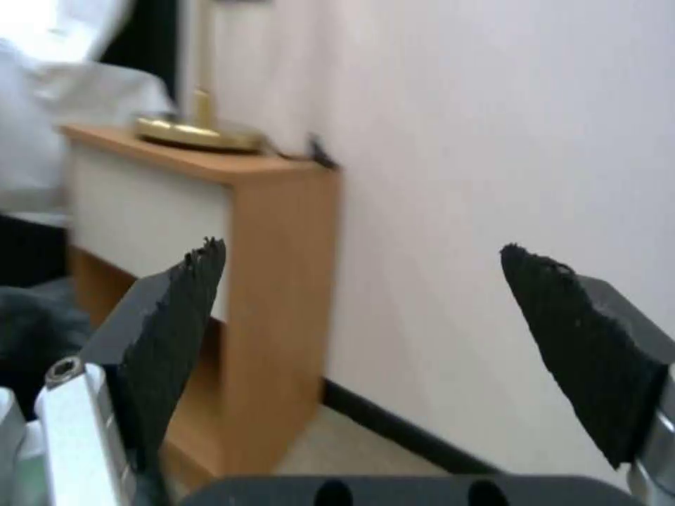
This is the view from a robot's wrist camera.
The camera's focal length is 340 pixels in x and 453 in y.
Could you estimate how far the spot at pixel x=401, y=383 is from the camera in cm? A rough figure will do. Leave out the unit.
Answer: 75
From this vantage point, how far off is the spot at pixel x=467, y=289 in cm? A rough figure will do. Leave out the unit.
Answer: 66
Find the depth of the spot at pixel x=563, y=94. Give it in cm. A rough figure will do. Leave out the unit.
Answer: 55
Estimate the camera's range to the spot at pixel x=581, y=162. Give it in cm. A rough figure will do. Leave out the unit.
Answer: 55
